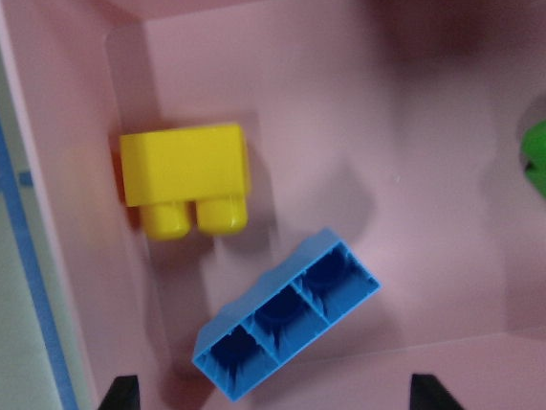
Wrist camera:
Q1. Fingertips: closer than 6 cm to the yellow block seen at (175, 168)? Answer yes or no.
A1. no

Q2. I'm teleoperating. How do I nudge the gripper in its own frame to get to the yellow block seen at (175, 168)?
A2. left: 5.0 cm / up: 7.7 cm / forward: 9.5 cm

